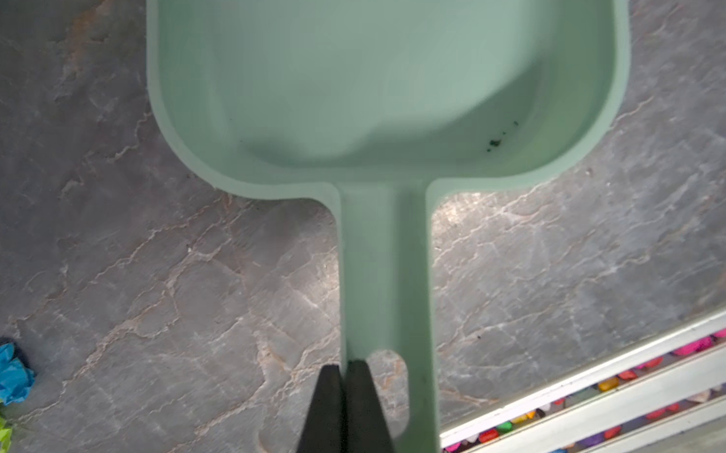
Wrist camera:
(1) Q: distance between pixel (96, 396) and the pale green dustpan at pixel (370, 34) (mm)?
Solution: roughly 233 millimetres
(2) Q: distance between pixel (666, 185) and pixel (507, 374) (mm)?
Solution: roughly 109 millimetres
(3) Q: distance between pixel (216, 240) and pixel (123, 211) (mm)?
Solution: roughly 47 millimetres
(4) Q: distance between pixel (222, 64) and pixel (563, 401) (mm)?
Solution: roughly 229 millimetres
